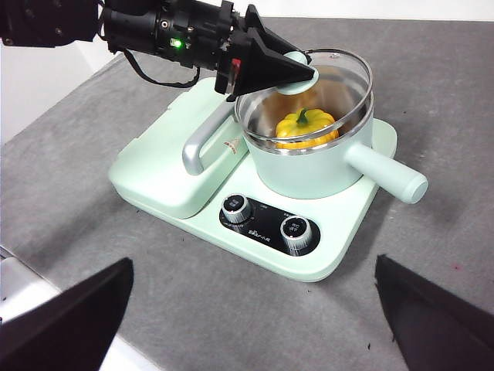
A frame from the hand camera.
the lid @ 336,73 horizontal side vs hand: right
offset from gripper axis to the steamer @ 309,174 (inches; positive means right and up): 2.4, -2.3
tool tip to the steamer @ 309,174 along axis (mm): 262
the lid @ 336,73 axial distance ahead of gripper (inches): 13.4
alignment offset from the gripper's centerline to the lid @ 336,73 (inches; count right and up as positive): 4.0, 1.7
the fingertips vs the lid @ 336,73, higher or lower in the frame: lower
